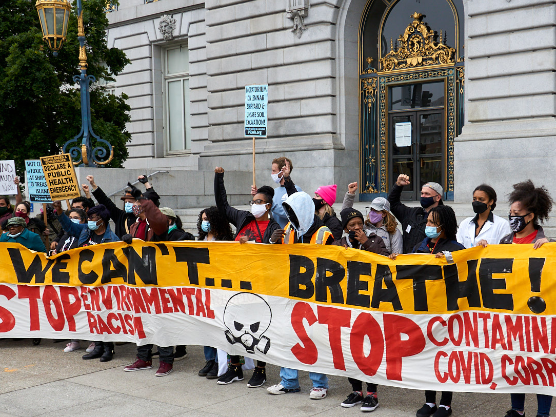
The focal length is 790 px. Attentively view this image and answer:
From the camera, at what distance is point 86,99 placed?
16.5m

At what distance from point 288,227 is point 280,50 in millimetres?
14414

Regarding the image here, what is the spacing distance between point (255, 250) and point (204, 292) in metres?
0.84

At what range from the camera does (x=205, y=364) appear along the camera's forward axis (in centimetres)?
854

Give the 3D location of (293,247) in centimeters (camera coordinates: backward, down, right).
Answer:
(-758, 38, 15)

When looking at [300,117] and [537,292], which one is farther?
[300,117]

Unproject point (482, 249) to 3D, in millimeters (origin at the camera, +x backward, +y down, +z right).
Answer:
(-6437, 339, 1684)

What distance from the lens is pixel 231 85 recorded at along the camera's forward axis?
22.7m

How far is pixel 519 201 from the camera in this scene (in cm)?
635

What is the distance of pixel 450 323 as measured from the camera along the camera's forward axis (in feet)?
21.6

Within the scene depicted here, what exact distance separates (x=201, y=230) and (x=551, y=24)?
11.2 meters

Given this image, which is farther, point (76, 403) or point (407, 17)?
point (407, 17)

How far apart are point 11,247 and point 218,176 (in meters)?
2.97

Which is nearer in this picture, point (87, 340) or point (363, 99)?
point (87, 340)

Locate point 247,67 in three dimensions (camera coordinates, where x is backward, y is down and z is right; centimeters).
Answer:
(-2223, -392, -83)

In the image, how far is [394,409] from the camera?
6.89 m

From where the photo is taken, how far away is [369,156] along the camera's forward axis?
21194 millimetres

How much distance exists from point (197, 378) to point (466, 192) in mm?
10995

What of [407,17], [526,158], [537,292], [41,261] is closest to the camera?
[537,292]

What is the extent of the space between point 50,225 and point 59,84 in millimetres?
7332

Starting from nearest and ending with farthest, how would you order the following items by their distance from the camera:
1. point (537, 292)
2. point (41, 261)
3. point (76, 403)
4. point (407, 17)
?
point (537, 292) → point (76, 403) → point (41, 261) → point (407, 17)

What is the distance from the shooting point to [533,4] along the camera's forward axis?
56.2ft

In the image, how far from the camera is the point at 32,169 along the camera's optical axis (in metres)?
13.6
